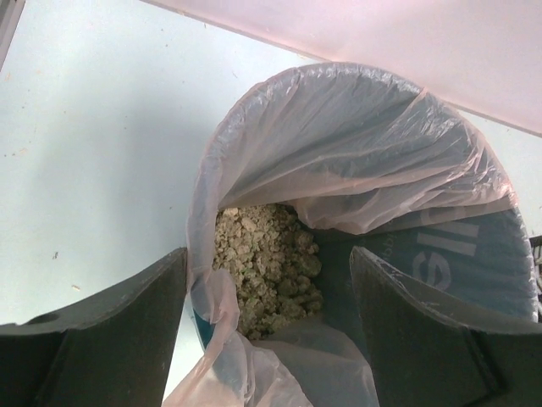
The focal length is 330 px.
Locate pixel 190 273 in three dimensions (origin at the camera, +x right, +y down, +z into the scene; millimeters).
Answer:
(-34, 27, 134)

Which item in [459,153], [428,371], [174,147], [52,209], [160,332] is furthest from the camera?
[174,147]

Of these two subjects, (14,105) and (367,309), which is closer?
(367,309)

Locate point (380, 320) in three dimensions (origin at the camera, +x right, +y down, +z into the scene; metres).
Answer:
(0.035, 0.037, 0.108)

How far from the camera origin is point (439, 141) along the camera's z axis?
0.163m

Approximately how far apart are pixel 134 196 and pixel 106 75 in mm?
162

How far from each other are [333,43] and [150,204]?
377 mm

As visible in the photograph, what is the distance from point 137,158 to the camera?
41.2cm

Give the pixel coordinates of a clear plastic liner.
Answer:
(356, 144)

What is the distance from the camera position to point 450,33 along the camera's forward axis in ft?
1.609

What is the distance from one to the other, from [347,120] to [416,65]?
0.489 meters

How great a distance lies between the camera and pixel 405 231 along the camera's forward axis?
22.8cm

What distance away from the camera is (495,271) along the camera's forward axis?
6.93 inches

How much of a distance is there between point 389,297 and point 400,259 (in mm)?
143

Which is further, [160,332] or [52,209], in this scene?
[52,209]

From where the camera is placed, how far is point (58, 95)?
1.286 feet

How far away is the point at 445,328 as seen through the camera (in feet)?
0.219

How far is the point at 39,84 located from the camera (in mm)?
386
